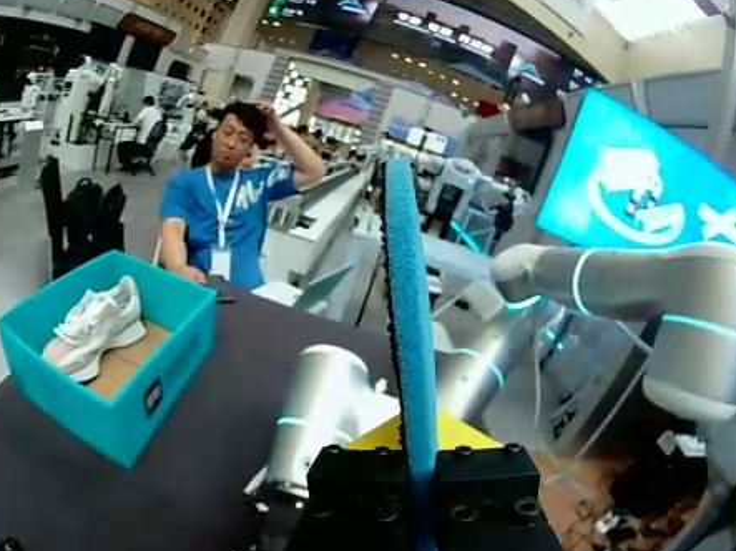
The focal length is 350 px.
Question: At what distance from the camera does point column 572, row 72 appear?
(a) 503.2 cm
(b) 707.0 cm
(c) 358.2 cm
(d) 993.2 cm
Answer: (a) 503.2 cm

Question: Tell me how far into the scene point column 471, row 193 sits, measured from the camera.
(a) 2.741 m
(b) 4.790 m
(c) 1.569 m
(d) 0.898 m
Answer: (a) 2.741 m

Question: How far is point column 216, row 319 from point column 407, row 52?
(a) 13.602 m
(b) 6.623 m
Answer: (b) 6.623 m

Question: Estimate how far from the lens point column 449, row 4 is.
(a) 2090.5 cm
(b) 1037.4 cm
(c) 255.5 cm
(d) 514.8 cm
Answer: (d) 514.8 cm

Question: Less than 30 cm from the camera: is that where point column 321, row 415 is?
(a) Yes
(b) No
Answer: (b) No

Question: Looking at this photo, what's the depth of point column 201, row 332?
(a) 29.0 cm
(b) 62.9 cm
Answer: (b) 62.9 cm

